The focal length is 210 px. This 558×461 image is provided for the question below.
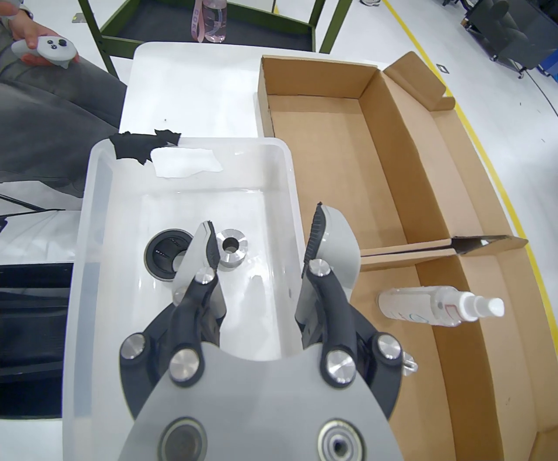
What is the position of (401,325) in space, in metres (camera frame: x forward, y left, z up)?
(0.278, -0.179, -0.144)

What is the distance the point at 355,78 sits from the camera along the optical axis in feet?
1.200

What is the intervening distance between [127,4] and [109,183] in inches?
33.08

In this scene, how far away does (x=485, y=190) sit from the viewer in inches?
15.35

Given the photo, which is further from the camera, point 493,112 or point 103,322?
point 493,112

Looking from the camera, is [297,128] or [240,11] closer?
[297,128]

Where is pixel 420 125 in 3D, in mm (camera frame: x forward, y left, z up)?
(357, -266, 172)

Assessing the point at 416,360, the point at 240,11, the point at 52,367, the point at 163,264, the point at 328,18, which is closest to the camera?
the point at 163,264

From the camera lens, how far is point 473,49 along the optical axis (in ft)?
6.971

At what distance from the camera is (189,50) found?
0.390 metres

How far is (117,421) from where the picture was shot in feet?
0.656

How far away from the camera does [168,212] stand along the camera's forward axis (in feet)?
0.928

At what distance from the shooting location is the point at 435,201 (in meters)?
0.276

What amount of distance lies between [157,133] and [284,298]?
225mm

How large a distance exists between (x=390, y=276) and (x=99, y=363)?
38.1 centimetres

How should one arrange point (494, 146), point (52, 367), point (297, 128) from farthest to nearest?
point (494, 146) → point (52, 367) → point (297, 128)

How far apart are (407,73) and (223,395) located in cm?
51.8

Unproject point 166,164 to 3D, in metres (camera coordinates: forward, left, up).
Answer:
(0.238, 0.123, 0.066)

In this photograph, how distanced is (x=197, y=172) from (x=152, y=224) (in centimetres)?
9.4

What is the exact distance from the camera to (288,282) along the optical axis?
0.742ft

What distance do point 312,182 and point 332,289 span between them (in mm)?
269

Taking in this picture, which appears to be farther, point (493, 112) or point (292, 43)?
point (493, 112)

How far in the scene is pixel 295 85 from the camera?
366mm
